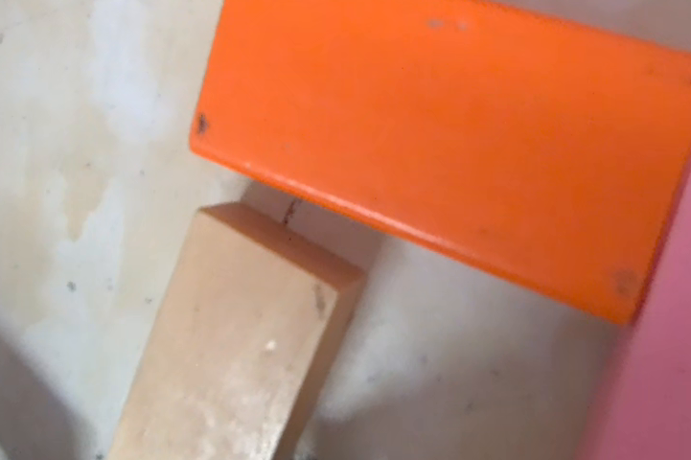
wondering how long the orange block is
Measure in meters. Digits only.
0.058
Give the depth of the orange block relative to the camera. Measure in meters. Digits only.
0.075
